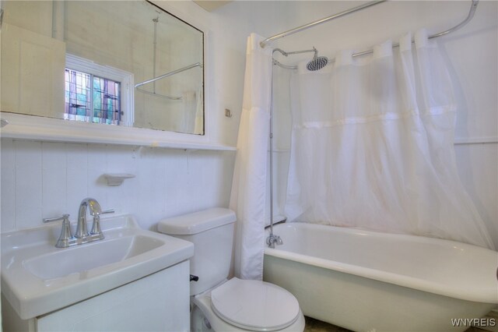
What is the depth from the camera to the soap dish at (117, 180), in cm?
115.6
